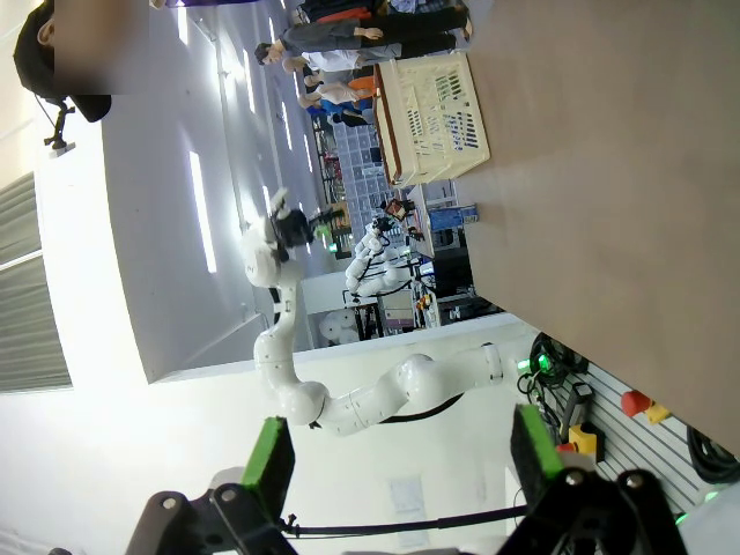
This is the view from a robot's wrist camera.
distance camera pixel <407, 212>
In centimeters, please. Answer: Roughly 321.6 centimeters from the viewpoint.
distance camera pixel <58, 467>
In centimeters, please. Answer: Roughly 215.3 centimeters from the viewpoint.
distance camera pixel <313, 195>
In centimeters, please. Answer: Roughly 651.9 centimeters from the viewpoint.
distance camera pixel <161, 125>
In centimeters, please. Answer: Roughly 241.3 centimeters from the viewpoint.
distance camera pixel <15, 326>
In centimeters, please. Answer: Roughly 201.9 centimeters from the viewpoint.
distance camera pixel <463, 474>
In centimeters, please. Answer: Roughly 191.7 centimeters from the viewpoint.
